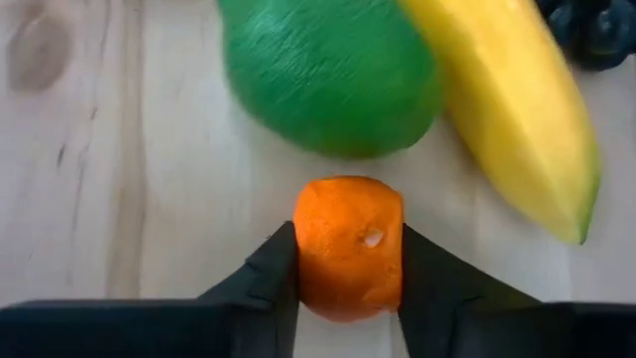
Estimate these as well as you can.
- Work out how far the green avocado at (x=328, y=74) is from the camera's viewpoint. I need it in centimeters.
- 7.8 centimeters
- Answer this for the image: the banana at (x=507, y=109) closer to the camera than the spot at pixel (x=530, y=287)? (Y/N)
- Y
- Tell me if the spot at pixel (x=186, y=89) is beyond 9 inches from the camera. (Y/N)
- N
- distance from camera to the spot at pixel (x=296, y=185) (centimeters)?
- 10.9 centimeters
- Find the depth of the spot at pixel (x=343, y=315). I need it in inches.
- 3.4 inches
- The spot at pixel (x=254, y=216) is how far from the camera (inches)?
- 4.2 inches
